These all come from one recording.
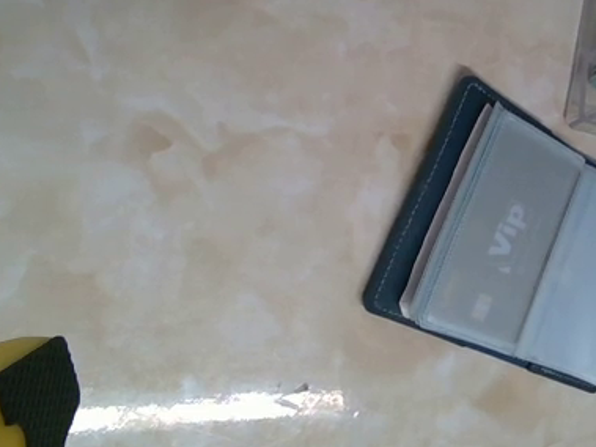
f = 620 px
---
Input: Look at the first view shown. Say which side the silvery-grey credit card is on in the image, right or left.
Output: Right
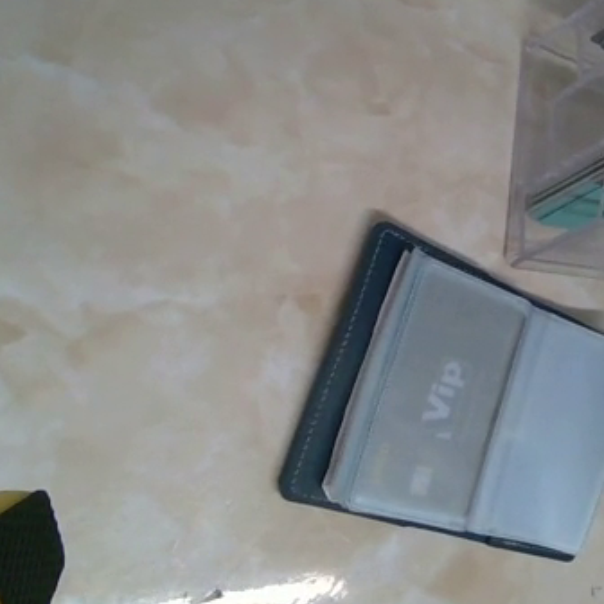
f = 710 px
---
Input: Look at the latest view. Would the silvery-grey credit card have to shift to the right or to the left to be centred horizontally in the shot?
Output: Left
